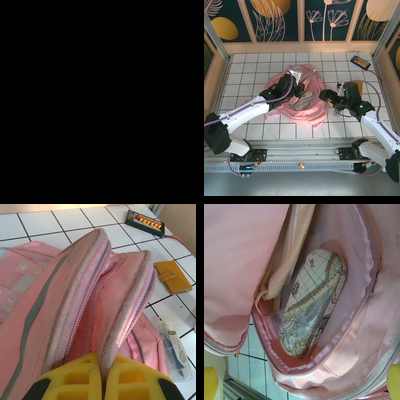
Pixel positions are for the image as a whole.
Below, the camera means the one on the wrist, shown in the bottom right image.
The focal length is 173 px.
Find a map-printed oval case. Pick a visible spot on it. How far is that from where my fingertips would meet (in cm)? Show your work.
Where the fingertips would meet: at (300, 374), depth ≈ 9.3 cm
Map-printed oval case: at (312, 302), depth ≈ 21.5 cm
Ahead = object depth - fingertip depth = 21.5 - 9.3 = 12.2 cm
Right of the fingertips ≈ 1.7 cm
Down from the fingertips ≈ -4.5 cm
Total distance = √(ahead² + right² + down²) = √(12.2² + 1.7² + (-4.5)²) = 13.1 cm
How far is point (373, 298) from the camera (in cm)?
16.2
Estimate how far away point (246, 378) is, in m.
0.566
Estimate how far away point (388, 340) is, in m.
0.150
